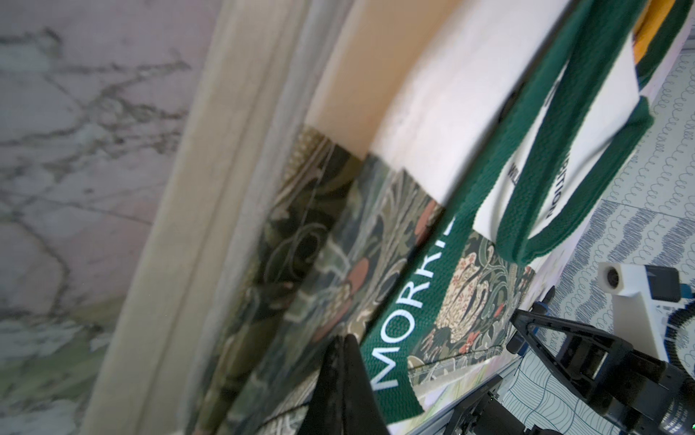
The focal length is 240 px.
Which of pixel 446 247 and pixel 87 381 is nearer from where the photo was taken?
pixel 87 381

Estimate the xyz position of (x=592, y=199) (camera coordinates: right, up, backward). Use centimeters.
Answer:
(22.3, 0.9, -21.8)

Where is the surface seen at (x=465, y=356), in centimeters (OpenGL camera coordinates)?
(11.3, -12.6, -22.5)

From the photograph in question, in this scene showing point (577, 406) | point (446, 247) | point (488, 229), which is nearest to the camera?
point (446, 247)

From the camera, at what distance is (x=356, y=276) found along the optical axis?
0.086 m

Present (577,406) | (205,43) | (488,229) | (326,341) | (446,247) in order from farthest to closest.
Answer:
(577,406), (488,229), (446,247), (326,341), (205,43)

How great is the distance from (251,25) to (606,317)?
2.667ft

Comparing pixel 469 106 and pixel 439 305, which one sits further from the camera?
pixel 439 305

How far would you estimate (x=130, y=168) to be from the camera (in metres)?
0.060

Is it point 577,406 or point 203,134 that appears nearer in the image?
point 203,134

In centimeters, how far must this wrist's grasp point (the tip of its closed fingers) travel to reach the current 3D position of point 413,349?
7.4

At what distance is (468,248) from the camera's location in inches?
5.59

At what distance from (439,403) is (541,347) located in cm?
13.1

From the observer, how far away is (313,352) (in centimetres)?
8.9

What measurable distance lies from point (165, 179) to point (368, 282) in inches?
2.85

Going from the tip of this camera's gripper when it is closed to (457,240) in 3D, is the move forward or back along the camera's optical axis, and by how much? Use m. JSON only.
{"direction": "forward", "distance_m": 0.026}

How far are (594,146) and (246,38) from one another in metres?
0.260

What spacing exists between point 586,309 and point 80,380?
824mm

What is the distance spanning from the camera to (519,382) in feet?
2.043

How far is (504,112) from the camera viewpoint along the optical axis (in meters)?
0.093

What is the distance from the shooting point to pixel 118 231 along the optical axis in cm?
6.3

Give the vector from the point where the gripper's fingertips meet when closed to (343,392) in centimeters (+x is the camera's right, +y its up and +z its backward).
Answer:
(0.0, 0.3, 2.8)

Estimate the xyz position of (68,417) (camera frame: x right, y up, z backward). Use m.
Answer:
(-0.080, -0.056, -0.071)

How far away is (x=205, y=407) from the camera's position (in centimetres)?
8.3

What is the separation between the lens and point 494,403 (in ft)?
1.299

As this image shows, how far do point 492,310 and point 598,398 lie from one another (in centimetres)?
12.8

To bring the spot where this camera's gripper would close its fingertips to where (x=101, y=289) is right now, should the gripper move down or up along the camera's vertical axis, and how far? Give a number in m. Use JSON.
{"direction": "up", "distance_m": 0.031}
